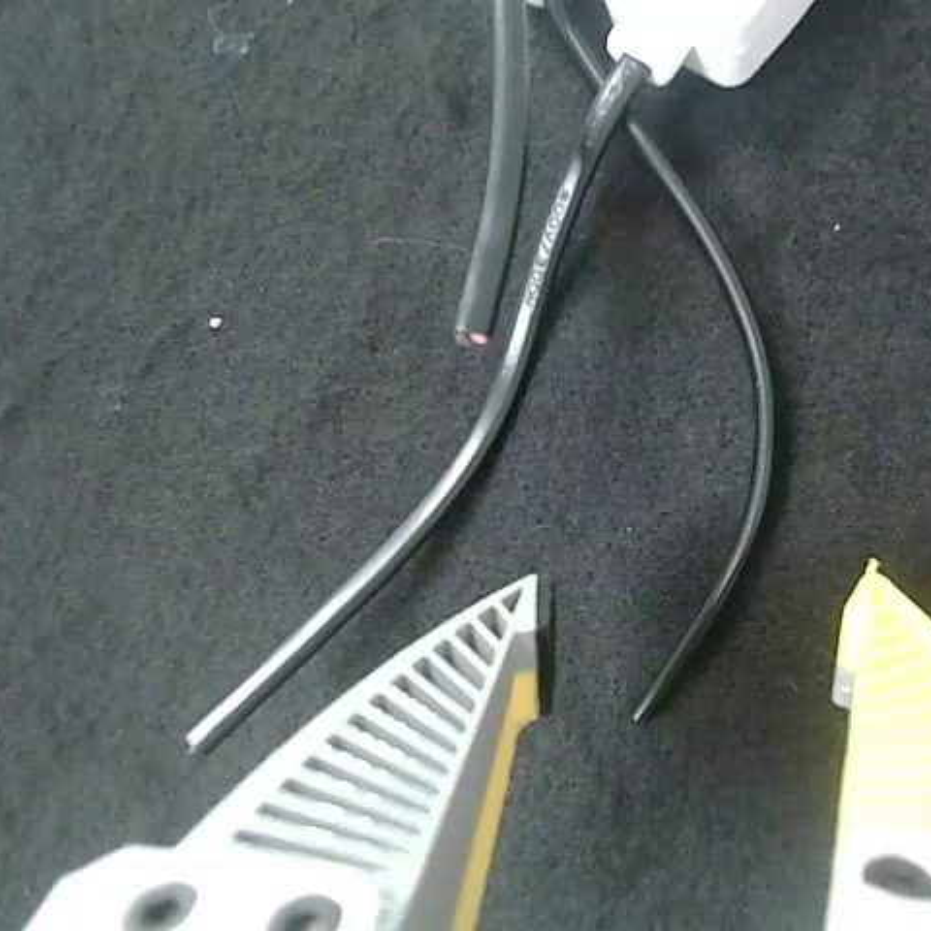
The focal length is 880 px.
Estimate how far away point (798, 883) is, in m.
0.14
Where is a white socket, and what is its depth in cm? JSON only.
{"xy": [699, 30], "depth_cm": 13.1}
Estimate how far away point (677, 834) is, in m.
0.14
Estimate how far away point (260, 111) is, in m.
0.17
